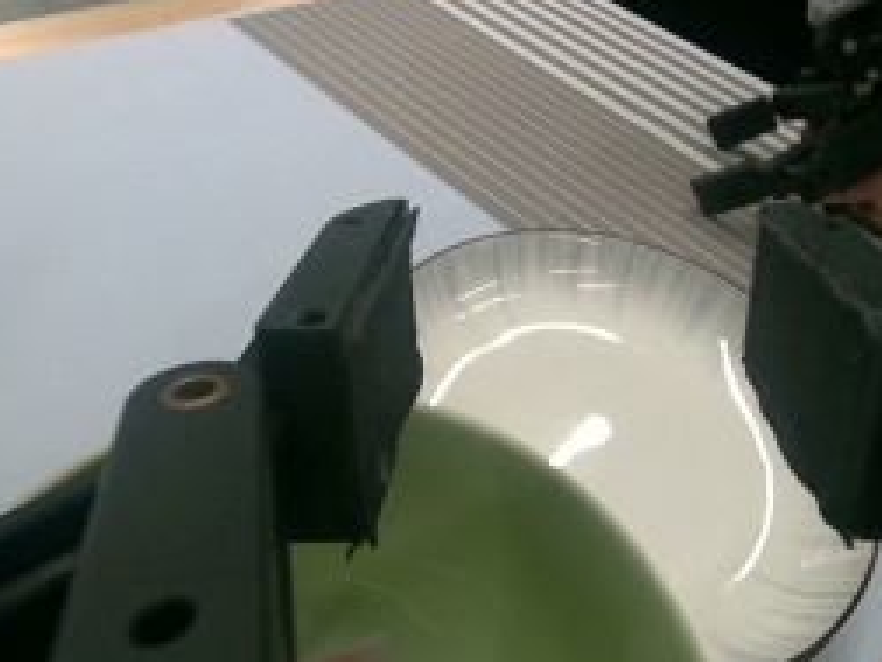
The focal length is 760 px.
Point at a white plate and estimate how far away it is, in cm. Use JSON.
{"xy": [617, 394], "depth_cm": 30.7}
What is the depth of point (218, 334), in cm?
30.3
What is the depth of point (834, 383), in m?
0.086
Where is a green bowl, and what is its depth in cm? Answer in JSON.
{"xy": [495, 597], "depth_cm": 15.5}
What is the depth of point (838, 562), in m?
0.241
